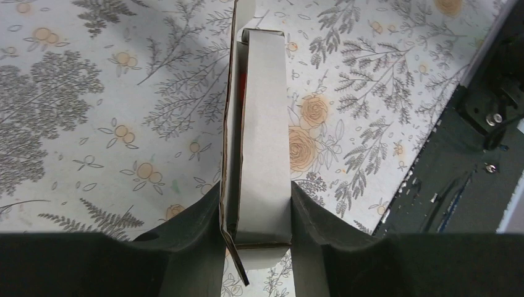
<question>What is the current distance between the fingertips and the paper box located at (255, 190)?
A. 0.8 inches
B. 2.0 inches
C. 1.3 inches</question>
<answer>C.</answer>
